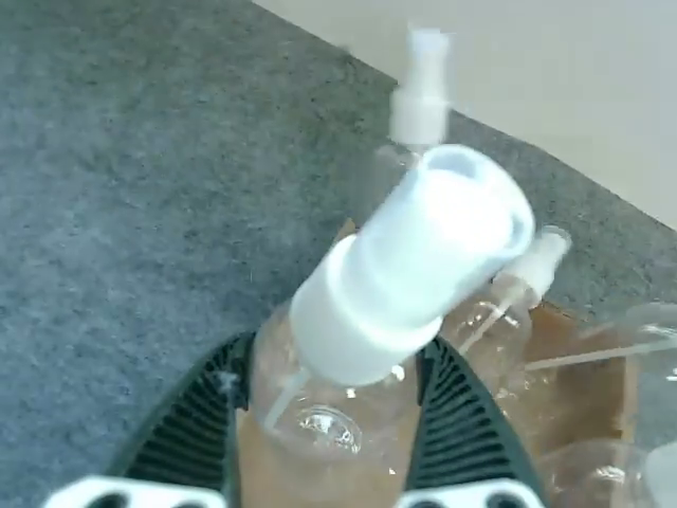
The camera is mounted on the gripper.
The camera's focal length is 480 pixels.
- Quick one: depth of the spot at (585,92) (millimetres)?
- 314 mm
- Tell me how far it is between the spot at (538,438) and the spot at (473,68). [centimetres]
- 24.8 cm
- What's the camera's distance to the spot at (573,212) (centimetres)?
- 33.0 cm
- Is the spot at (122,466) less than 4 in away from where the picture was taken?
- Yep
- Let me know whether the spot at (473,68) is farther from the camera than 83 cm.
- Nope
